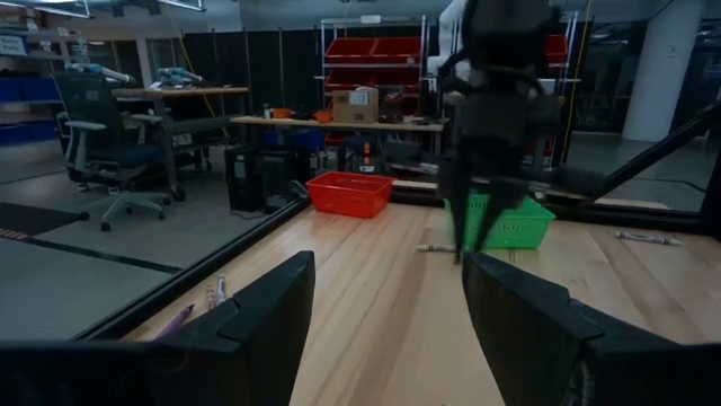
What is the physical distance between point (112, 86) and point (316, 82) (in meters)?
1.73

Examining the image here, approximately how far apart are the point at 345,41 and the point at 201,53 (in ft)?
5.97

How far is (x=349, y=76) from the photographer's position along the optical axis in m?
3.55

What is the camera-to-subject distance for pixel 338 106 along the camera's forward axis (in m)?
2.63

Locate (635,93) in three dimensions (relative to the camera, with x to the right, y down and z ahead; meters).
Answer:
(2.729, -1.131, 3.609)

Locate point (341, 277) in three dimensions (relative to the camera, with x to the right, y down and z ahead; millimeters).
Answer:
(-29, 98, 499)

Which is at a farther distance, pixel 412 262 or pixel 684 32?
pixel 684 32

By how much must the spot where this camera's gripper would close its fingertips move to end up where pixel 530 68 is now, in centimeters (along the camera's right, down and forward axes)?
(11.8, -12.5, 16.9)

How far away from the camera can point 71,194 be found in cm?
329.2

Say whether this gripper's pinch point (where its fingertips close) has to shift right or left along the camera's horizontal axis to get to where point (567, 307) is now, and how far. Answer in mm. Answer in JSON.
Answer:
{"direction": "right", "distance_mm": 30}

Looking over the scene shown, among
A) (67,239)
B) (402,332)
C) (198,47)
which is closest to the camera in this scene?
(402,332)

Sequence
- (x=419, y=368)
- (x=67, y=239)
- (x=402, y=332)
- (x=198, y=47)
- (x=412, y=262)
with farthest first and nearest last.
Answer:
(x=198, y=47), (x=67, y=239), (x=412, y=262), (x=402, y=332), (x=419, y=368)

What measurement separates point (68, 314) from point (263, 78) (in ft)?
9.26

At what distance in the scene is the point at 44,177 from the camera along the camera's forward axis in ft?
12.02

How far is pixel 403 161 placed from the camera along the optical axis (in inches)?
12.97

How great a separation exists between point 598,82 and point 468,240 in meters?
4.08

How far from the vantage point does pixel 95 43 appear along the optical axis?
4.21 meters

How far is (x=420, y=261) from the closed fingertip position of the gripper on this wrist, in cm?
44.7

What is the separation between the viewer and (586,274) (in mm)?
501

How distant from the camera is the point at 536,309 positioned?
0.07 meters

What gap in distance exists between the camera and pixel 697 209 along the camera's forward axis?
68.7 cm

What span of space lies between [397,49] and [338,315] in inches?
135.67

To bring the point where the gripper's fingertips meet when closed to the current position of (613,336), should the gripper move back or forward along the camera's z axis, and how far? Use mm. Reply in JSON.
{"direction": "back", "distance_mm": 50}

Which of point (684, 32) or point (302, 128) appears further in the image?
point (684, 32)

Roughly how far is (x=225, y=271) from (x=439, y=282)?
0.979 feet

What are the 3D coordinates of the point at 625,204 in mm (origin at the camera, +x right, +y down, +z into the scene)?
(536, -3, 737)

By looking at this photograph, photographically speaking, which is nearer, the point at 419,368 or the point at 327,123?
the point at 419,368
